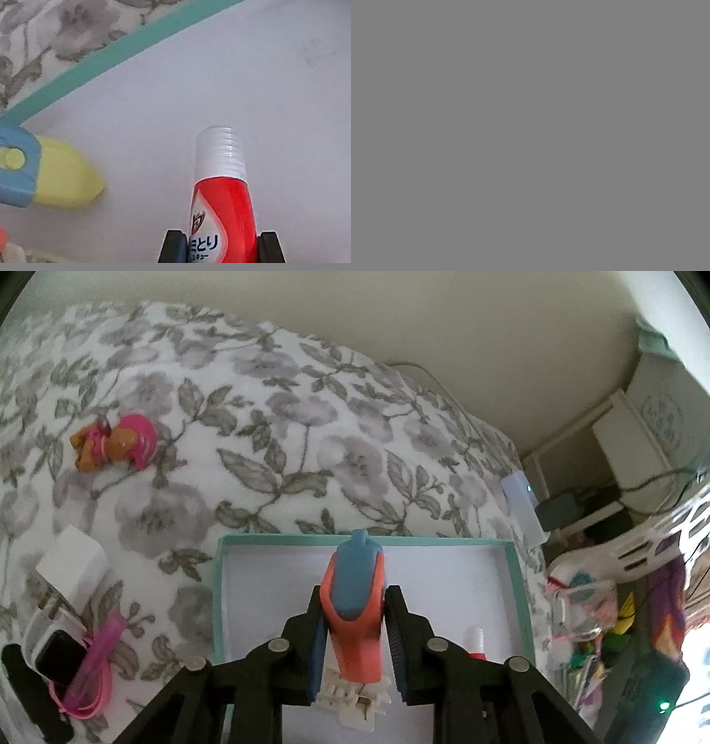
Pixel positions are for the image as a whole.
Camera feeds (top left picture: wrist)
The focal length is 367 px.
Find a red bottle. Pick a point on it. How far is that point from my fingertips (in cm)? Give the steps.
Where the fingertips would meet: pixel (219, 245), depth ≈ 12.9 cm
Red bottle: pixel (222, 237), depth ≈ 10.6 cm
Forward = object depth - fingertip depth = 10.6 - 12.9 = -2.3 cm
Right of the fingertips ≈ 0.1 cm
Down from the fingertips ≈ -0.9 cm
Distance = √(forward² + right² + down²) = √((-2.3)² + 0.1² + (-0.9)²) = 2.5 cm
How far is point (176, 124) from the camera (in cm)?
18.8
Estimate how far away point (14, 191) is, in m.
0.142
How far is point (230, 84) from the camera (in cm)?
18.8
